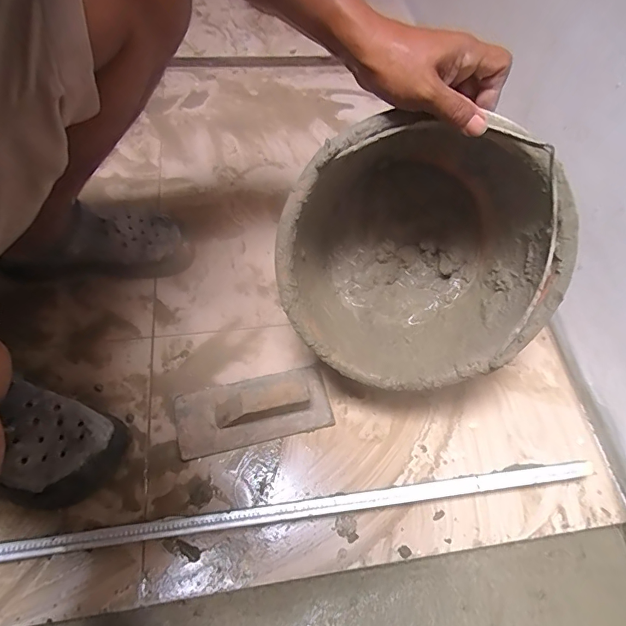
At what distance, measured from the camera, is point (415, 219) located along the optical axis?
53.7 centimetres

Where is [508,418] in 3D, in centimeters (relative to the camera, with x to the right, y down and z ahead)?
(24.9, 13.4, 53.6)

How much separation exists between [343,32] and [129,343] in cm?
43.5

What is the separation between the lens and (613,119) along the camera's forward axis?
46.4 centimetres

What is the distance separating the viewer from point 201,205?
2.227 feet

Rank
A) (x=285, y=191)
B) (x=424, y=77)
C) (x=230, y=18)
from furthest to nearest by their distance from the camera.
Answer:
(x=230, y=18), (x=285, y=191), (x=424, y=77)

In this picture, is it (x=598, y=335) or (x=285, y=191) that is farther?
(x=285, y=191)

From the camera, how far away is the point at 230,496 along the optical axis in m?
0.469

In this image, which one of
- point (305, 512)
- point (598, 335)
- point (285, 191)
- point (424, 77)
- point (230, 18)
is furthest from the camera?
point (230, 18)

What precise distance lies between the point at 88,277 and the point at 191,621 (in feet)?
1.466

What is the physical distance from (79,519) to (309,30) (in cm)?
53.0

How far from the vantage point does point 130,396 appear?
0.520m

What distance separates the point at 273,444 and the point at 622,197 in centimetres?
48.1

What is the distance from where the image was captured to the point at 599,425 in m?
0.528

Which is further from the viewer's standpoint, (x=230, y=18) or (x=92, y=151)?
(x=230, y=18)

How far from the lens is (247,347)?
0.560 m

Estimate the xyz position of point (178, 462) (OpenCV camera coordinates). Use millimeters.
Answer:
(-155, 173, 485)

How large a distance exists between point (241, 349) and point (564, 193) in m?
0.399

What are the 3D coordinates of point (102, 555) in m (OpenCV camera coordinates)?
(-0.219, 0.252, 0.438)

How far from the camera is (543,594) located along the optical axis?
474mm

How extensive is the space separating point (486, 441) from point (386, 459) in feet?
0.423

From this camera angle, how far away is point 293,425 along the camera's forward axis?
513mm

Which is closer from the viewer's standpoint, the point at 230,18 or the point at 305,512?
the point at 305,512
